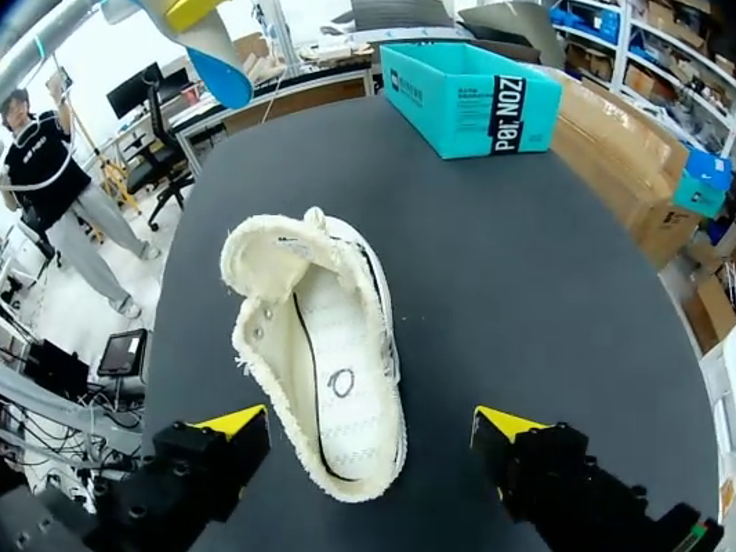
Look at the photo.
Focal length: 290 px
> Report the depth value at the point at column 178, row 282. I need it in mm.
The point at column 178, row 282 sits about 343 mm away.
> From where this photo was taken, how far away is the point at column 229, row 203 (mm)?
Maybe 429 mm.
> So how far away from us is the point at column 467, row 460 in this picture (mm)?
About 190 mm.
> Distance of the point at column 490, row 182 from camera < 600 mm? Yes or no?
Yes
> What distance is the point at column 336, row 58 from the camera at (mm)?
That's 1038 mm.
